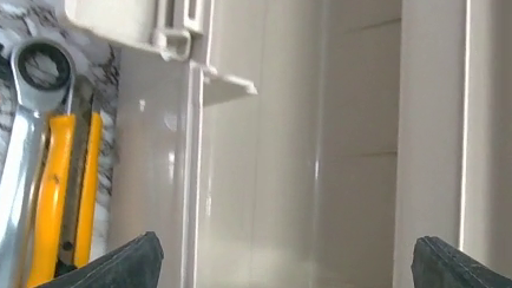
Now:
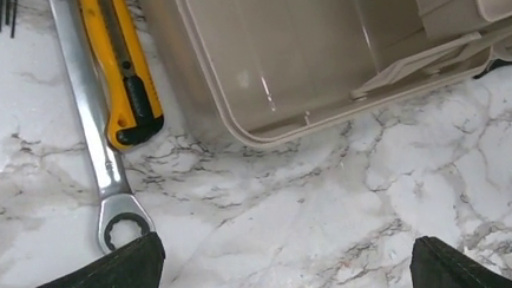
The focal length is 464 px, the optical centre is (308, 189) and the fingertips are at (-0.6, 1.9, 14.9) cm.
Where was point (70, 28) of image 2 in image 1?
[18, 183]
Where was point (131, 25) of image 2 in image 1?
[93, 198]
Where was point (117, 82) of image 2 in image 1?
[47, 263]
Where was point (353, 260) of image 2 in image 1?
out of view
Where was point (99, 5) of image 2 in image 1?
[68, 172]
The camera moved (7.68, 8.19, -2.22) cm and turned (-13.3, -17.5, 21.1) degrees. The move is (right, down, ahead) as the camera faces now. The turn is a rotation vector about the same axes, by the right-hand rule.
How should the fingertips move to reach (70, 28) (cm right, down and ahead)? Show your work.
Match in image 1: (18, 183)
Lens distortion: small
With the camera's turn undone = (18, 183) rotated by (13.3, 17.5, -21.1) degrees = (181, 152)
Shift in y = 152 - 28 = 124 px
Pixels from centre = 152 - 189 = -37 px
Depth = (focal length * move down - pixels from centre * move ahead) / shift = (464 * 8.19 - (-37) * (-2.22)) / 124 = (3800.16 - 82.14) / 124 = 3718.02 / 124 = 30.0 cm
Right of the camera ~ -15.6 cm
Down from the camera ~ -10.5 cm
From the fingertips = (right, down, depth) - fingertips = (-15.6, -10.5, 30.0) - (-0.6, 1.9, 14.9) = (-15.0, -12.4, 15.1) cm
If I closed now, would that point be between the fingertips? no
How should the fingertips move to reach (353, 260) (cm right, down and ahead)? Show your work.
Match in image 1: out of view, so can't triangulate
Depth ~ 39.5 cm
Right of the camera = (x - centre x) * depth / focal length = (353 - 308) * 39.5 / 464 = 3.8 cm
Down from the camera = (y - centre y) * depth / focal length = (260 - 189) * 39.5 / 464 = 6.0 cm
From the fingertips = (right, down, depth) - fingertips = (3.8, 6.0, 39.5) - (-0.6, 1.9, 14.9) = (4.4, 4.1, 24.6) cm
If I closed now, would that point be between the fingertips? no
